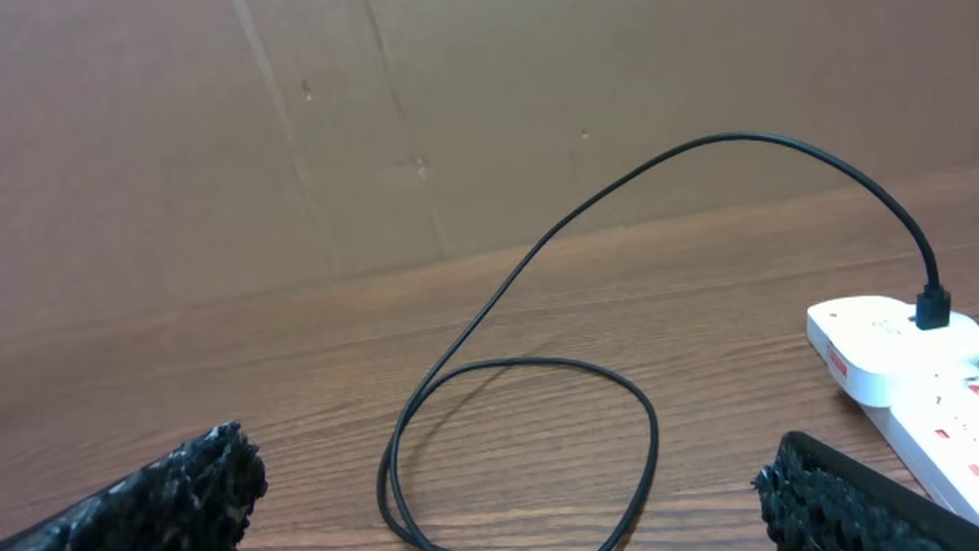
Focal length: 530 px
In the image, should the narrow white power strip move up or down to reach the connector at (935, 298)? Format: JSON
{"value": "up"}
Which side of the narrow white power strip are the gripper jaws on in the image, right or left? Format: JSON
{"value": "left"}
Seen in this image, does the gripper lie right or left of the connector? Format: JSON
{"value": "left"}
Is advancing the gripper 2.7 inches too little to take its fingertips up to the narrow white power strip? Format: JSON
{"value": true}
